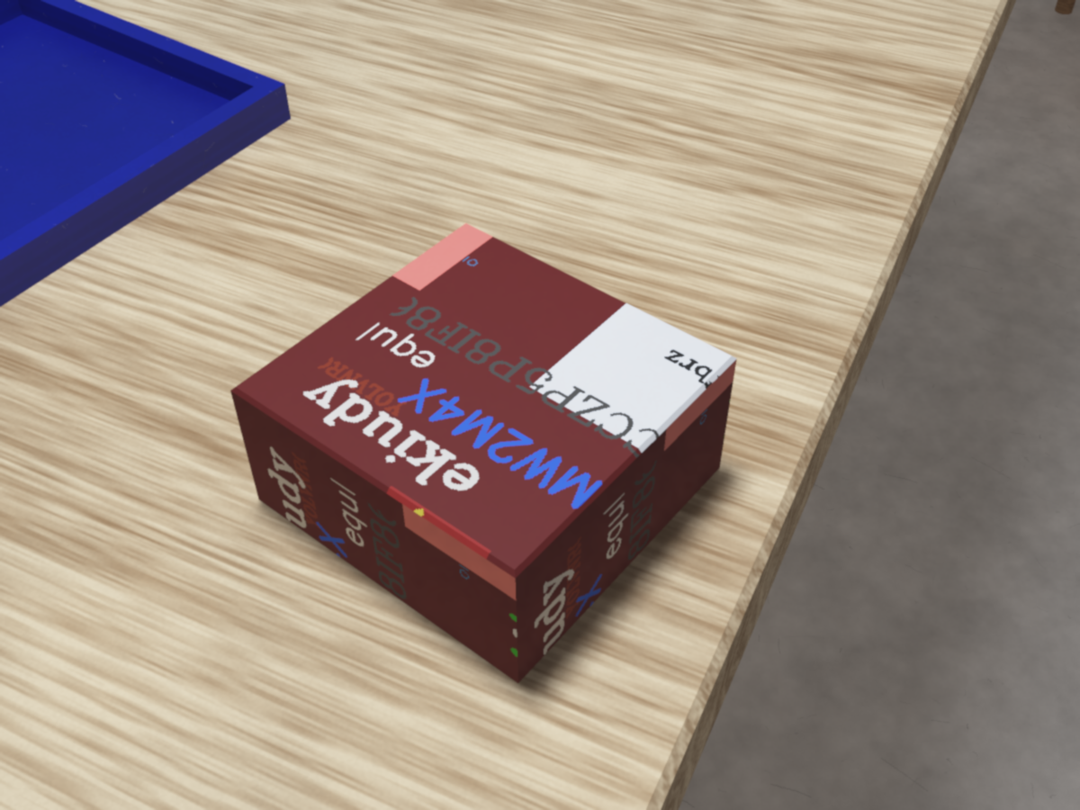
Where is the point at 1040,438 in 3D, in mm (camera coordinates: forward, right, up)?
(1304, 548, -37)

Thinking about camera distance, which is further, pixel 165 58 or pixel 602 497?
pixel 165 58

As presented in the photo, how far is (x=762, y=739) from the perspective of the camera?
1.049 meters

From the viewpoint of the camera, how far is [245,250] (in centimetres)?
30.2

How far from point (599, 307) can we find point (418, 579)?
6.5cm

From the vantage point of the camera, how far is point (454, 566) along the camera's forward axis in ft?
0.664

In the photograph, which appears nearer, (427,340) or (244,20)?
(427,340)

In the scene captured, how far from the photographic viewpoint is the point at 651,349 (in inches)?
8.96

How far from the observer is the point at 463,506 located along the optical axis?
20.0 cm

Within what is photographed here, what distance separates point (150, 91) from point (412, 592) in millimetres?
204

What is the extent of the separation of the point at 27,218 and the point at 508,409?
163mm

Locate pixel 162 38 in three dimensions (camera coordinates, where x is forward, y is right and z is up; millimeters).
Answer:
(356, -113, 110)

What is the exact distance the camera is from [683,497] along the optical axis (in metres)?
0.239

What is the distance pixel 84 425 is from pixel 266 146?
11.1cm

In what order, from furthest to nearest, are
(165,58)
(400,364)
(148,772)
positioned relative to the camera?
(165,58) → (400,364) → (148,772)

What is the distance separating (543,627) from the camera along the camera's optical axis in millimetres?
210

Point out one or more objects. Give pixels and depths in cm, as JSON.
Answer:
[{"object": "box", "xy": [487, 440], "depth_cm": 21.1}]

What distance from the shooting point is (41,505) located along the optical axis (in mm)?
243
